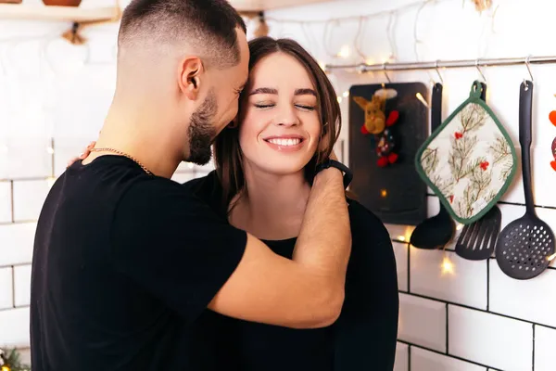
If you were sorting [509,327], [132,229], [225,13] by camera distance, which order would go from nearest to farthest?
[132,229], [225,13], [509,327]

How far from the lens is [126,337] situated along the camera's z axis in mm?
960

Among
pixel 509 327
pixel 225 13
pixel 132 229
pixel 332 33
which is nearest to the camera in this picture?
pixel 132 229

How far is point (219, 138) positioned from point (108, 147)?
36 cm

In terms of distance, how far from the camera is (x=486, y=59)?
4.28 feet

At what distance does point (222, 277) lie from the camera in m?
0.91

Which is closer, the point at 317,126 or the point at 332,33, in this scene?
the point at 317,126

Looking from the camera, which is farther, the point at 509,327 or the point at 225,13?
the point at 509,327

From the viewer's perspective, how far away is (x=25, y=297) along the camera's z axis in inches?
68.0

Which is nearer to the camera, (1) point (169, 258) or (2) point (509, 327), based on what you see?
(1) point (169, 258)

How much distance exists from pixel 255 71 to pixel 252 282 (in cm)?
46

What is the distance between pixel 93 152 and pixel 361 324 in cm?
55

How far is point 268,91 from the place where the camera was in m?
1.21

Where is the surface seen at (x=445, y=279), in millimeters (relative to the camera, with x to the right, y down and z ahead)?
(363, 204, 1443)

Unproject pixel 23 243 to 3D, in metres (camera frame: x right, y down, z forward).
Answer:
(-0.65, 0.15, 1.71)

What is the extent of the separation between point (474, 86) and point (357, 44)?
1.20 feet

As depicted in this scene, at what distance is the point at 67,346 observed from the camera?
970 millimetres

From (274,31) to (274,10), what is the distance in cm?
5

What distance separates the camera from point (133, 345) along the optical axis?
966mm

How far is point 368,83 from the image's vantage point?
5.15ft

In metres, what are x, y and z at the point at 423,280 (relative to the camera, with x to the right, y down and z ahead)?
(0.33, 0.21, 1.50)

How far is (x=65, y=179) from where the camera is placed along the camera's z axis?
1.01m

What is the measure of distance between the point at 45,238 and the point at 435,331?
2.84 feet
